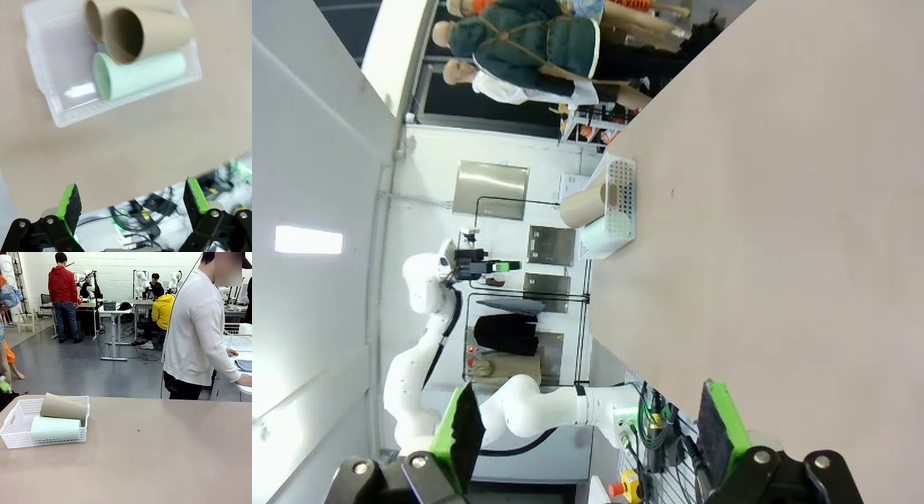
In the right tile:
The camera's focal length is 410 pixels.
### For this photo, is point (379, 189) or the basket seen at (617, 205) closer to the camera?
The basket seen at (617, 205)

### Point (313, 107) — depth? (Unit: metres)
2.13 metres

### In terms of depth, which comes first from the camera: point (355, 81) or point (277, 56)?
Point (277, 56)

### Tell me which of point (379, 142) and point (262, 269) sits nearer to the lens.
Point (262, 269)

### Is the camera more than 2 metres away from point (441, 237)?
Yep

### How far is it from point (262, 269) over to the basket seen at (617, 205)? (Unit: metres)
2.19 metres

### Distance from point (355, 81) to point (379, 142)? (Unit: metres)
0.89 metres

